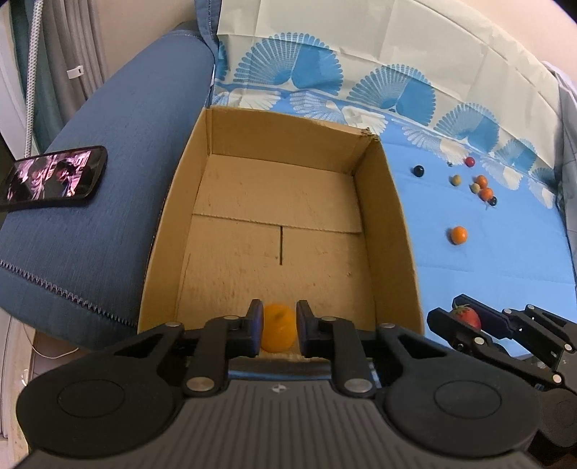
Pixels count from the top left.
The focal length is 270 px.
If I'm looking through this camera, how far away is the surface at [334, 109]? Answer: Roughly 626mm.
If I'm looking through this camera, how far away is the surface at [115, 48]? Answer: Roughly 621mm.
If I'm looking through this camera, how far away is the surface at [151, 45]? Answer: Roughly 433mm.
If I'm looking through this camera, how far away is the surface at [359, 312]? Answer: Roughly 349mm.
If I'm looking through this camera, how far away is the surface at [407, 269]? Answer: Roughly 290mm.
